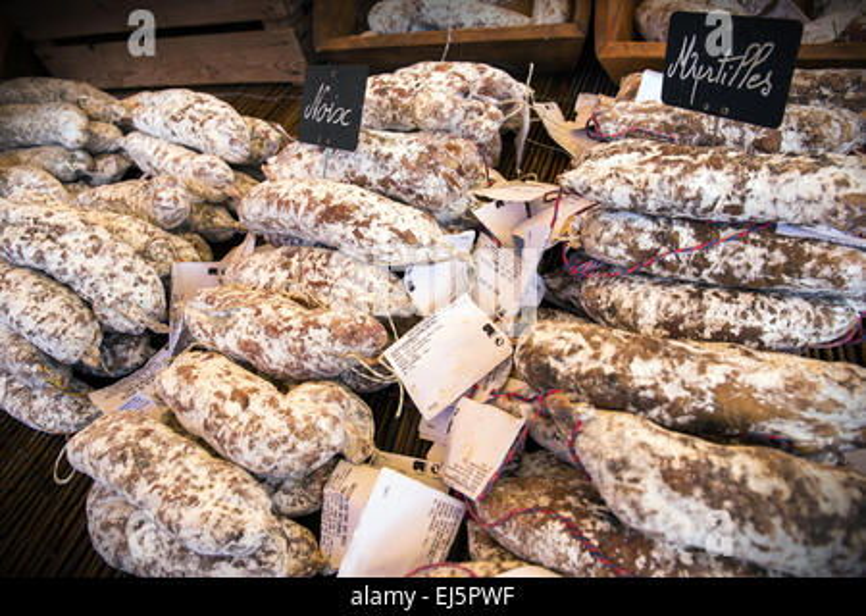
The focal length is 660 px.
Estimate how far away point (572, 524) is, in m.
0.343
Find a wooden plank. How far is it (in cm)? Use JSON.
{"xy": [183, 60], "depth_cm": 73.5}
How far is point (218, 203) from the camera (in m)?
0.584
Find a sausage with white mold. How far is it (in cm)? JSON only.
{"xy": [584, 524], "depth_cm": 34.3}
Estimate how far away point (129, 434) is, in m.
0.395
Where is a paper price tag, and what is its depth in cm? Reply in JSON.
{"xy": [401, 528], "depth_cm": 37.0}
